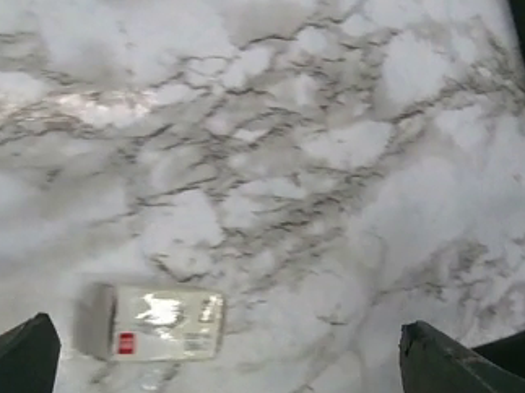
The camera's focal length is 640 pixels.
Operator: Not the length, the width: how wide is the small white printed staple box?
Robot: 1.2 in
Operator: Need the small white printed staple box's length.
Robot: 2.3 in
